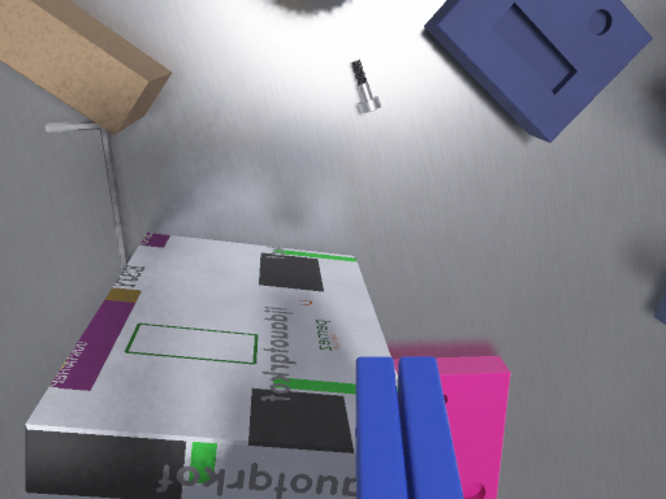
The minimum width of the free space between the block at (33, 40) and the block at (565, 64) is 11 cm.
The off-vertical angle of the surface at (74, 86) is 90 deg.
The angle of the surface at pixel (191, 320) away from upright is 0 deg.
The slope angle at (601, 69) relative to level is 0 deg.
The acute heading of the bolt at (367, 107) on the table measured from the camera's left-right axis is 71 deg.
